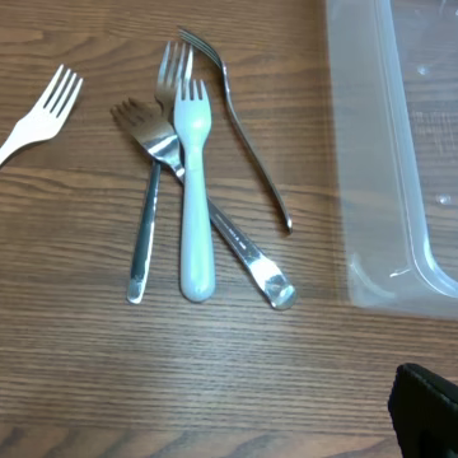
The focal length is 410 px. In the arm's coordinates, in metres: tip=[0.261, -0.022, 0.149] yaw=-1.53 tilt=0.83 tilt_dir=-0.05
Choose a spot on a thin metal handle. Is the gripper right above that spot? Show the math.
Thin metal handle: at (141, 260)
Going straight down, the gripper lands at: (162, 383)
Gap right in the image ≈ -0.016 m
Gap up in the image ≈ 0.075 m
Image right, in the arm's axes = (cos(yaw), sin(yaw)) = (cos(-1.53), sin(-1.53)) = (0.041, -0.999)
Image up, in the arm's axes = (-sin(yaw), cos(yaw)) = (0.999, 0.041)
Move = gap right × image right + gap up × image up = -0.016 × (0.041, -0.999) + 0.075 × (0.999, 0.041) = (0.074, 0.019) m
New position = tip + move = (0.261, -0.022) + (0.074, 0.019) = (0.335, -0.003) m
Distance to move = √(0.074² + 0.019²) = 0.076 m
Lined up (within 0.02 m)? 0.076 ≥ 0.02, so no
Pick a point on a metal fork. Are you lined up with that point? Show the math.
Metal fork: at (195, 40)
Going straight down, the gripper lands at: (162, 383)
Gap right in the image ≈ 0.018 m
Gap up in the image ≈ 0.258 m
Image right, in the arm's axes = (cos(yaw), sin(yaw)) = (cos(-1.53), sin(-1.53)) = (0.041, -0.999)
Image up, in the arm's axes = (-sin(yaw), cos(yaw)) = (0.999, 0.041)
Move = gap right × image right + gap up × image up = 0.018 × (0.041, -0.999) + 0.258 × (0.999, 0.041) = (0.258, -0.007) m
New position = tip + move = (0.261, -0.022) + (0.258, -0.007) = (0.519, -0.029) m
Distance to move = √(0.258² + (-0.007)²) = 0.258 m
Lined up (within 0.02 m)? 0.258 ≥ 0.02, so no
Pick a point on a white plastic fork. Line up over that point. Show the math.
White plastic fork: at (192, 106)
Going straight down, the gripper lands at: (162, 383)
Gap right in the image ≈ 0.013 m
Gap up in the image ≈ 0.180 m
Image right, in the arm's axes = (cos(yaw), sin(yaw)) = (cos(-1.53), sin(-1.53)) = (0.041, -0.999)
Image up, in the arm's axes = (-sin(yaw), cos(yaw)) = (0.999, 0.041)
Move = gap right × image right + gap up × image up = 0.013 × (0.041, -0.999) + 0.180 × (0.999, 0.041) = (0.180, -0.006) m
New position = tip + move = (0.261, -0.022) + (0.180, -0.006) = (0.441, -0.028) m
Distance to move = √(0.180² + (-0.006)²) = 0.180 m
Lined up to begin with (within 0.02 m)? 0.180 ≥ 0.02, so no
